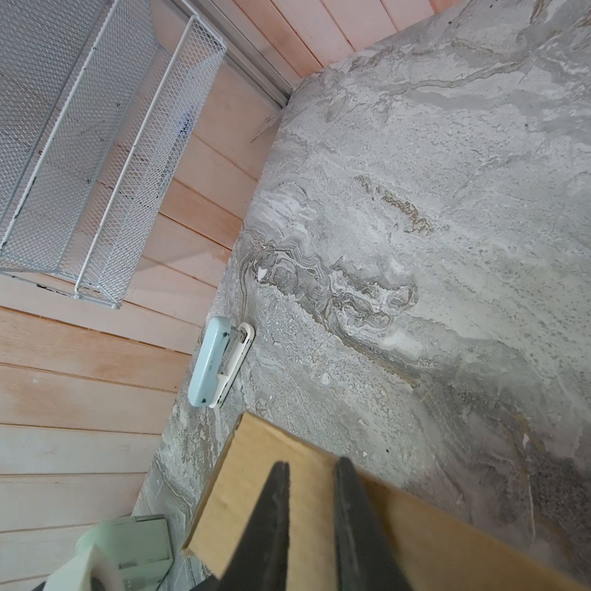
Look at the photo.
The real-world width of the pale blue stapler is close to 5.1cm.
The longest side of the pale blue stapler is approximately 10.0cm.
The picture puts the pale blue stapler at a depth of 38.9cm.
